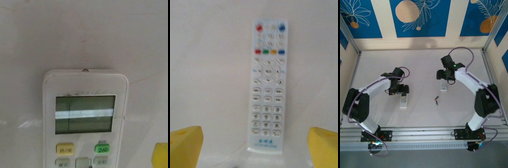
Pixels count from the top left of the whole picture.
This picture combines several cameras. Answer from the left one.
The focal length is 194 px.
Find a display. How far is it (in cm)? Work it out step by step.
Location: (84, 115)
Opposite edges: (55, 115), (113, 114)
Size in pixels = sqrt((113 - 55)^2 + (115 - 114)^2) = 58 px
Physical size: about 3.7 cm
Distance = focal length * physical size / size in pixels = 194 * 3.7 / 58 = 12.4 cm
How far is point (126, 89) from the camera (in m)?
0.121
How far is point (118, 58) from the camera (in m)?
0.131
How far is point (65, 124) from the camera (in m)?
0.123
